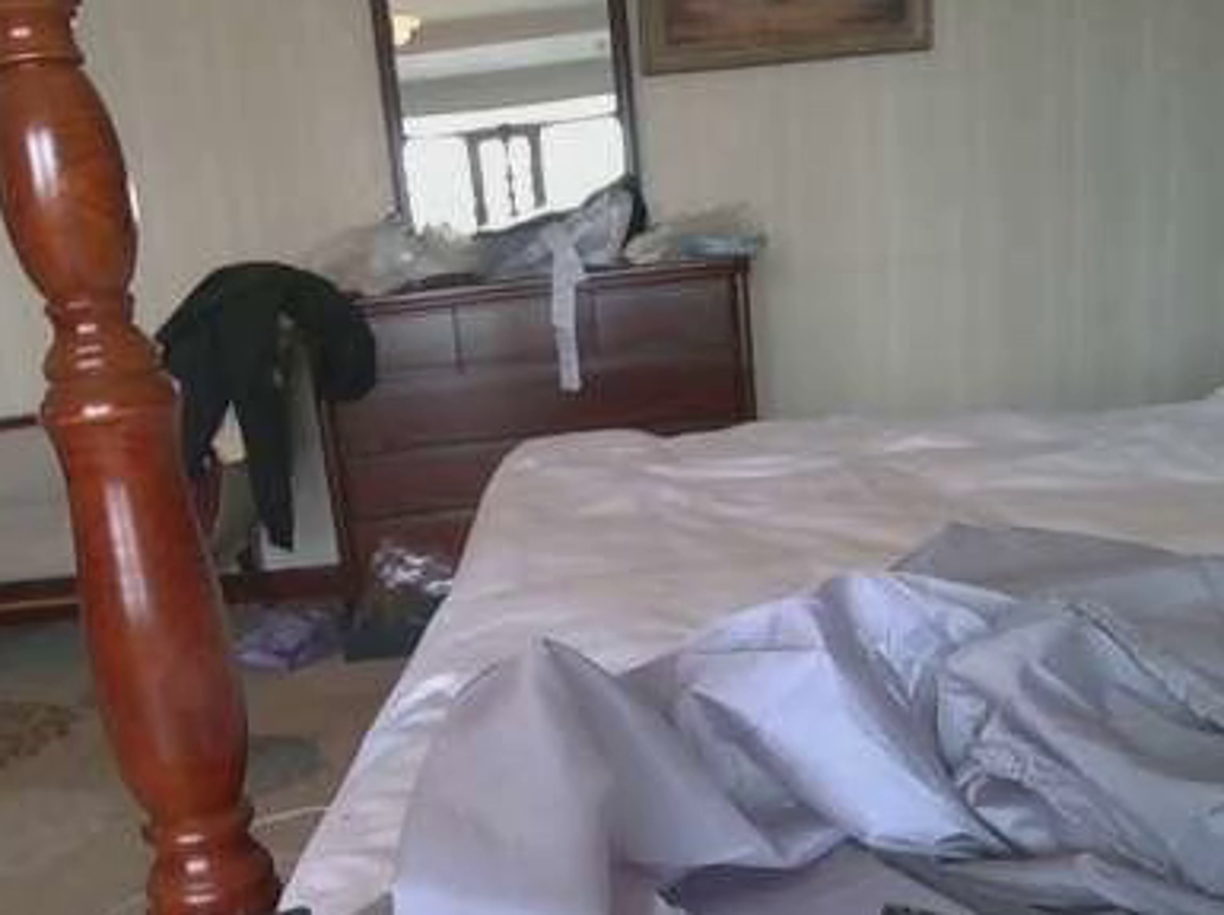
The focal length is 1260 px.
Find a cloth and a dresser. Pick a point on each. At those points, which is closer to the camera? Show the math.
Cloth: at (220, 341), depth ≈ 298.5 cm
Dresser: at (468, 389), depth ≈ 333.3 cm
Comparison: 298.5 < 333.3
Answer: cloth
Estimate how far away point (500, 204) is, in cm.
361.6
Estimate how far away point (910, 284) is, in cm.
368.5
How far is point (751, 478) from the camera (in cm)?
149.8
